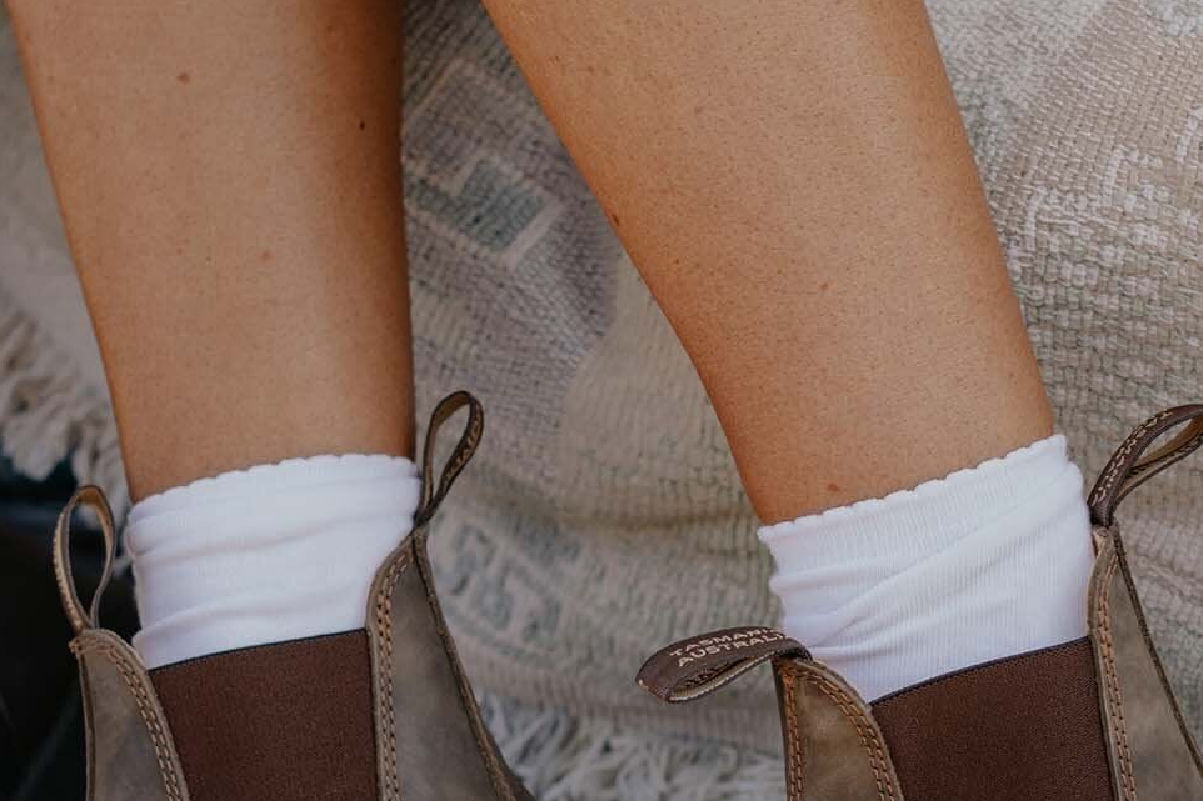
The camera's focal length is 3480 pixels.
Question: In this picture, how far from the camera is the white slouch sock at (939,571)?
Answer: approx. 885 millimeters

